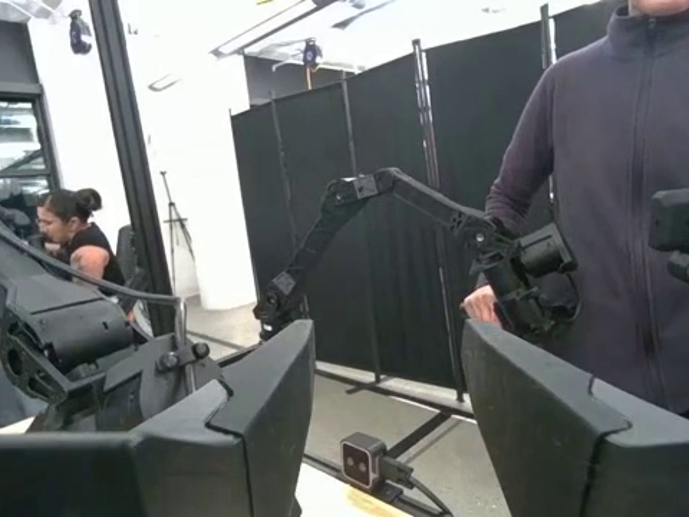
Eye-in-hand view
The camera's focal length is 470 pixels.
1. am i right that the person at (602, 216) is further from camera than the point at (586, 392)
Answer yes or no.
Yes.
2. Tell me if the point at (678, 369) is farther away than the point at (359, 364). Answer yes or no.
No.
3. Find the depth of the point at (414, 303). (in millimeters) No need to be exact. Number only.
2273
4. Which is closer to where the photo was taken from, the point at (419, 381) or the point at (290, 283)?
point at (290, 283)
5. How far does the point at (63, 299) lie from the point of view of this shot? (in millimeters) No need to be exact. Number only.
296
